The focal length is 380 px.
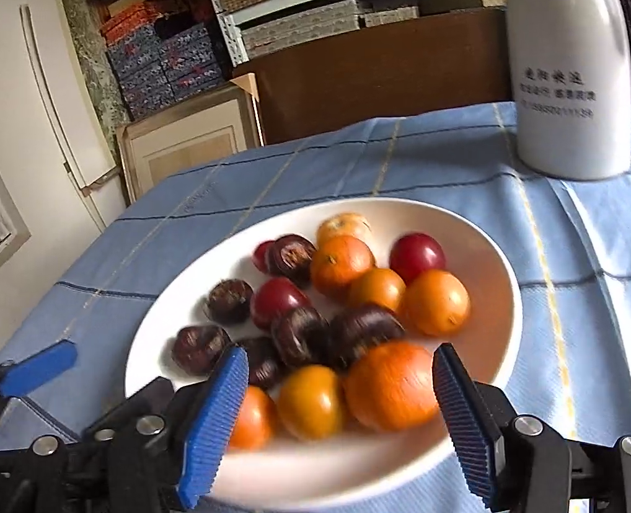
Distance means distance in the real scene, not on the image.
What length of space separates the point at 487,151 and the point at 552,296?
0.256 m

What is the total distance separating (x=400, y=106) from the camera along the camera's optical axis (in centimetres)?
108.3

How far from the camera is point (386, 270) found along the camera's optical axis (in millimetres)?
227

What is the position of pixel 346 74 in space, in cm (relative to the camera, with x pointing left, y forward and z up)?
(-9.0, 108.1, 56.1)

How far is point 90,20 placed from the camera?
3.840ft

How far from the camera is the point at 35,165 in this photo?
1080 millimetres

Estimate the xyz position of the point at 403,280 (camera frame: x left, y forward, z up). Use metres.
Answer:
(-0.053, 0.228, -0.015)

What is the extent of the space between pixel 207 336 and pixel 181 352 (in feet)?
0.071

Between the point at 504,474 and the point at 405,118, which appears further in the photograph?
the point at 405,118

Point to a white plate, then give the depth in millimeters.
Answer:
(488,266), 220 millimeters

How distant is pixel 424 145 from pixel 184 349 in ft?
1.290

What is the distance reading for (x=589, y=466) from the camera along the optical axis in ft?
0.191

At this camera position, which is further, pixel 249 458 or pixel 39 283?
pixel 39 283

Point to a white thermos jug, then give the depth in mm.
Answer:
(575, 36), 242 mm

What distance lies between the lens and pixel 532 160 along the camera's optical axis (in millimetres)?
355

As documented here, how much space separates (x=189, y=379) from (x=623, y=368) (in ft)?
0.896

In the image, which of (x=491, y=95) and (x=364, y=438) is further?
(x=491, y=95)

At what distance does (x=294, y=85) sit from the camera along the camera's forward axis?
114.2 cm

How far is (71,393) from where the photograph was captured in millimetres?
280
